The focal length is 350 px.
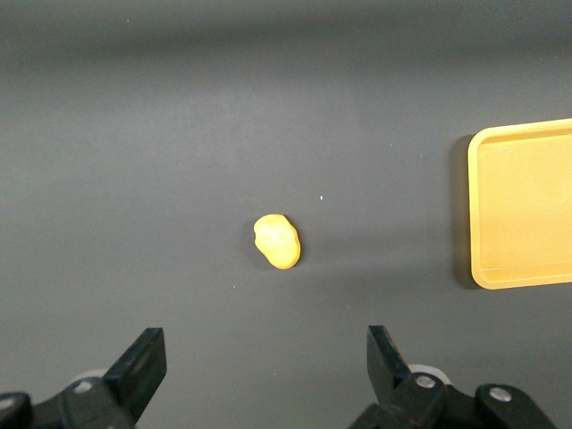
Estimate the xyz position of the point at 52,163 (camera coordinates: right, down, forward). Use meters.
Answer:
(-0.406, -0.095, 0.590)

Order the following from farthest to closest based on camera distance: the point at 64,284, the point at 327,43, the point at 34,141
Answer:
the point at 64,284, the point at 34,141, the point at 327,43

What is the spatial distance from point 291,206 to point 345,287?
0.565ft

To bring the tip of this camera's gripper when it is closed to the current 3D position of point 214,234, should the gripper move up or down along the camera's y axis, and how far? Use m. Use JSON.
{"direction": "up", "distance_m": 0.034}

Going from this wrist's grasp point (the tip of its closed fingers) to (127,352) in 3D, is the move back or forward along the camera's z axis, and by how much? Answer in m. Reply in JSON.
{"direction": "back", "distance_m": 0.037}

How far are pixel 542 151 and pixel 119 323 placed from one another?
791 millimetres

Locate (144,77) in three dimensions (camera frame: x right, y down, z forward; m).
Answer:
(-0.237, -0.231, 0.564)

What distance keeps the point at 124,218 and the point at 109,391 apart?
21.73 inches

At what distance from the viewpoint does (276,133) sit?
0.57m

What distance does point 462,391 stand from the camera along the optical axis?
0.63 metres

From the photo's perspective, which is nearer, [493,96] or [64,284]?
[493,96]

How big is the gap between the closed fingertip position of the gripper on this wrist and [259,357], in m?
0.51

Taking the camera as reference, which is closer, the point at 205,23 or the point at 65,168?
the point at 205,23

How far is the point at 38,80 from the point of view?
0.57m

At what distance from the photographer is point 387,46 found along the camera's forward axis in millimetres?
547

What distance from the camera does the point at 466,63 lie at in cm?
54.8

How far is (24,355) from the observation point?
25.46 inches

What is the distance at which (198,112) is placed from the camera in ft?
1.87

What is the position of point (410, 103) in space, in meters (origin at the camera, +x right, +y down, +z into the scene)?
(0.198, -0.187, 0.559)

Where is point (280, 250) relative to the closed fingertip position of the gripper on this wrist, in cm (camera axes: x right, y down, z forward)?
(-0.3, -1.0, 39.4)

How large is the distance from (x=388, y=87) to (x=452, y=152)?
0.496ft

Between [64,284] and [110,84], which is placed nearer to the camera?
[110,84]

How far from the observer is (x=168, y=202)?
1.953 feet

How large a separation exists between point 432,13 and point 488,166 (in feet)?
0.85

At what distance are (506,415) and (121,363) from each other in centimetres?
11.8

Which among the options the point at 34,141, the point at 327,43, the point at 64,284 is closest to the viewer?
the point at 327,43

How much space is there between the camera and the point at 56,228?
607 millimetres
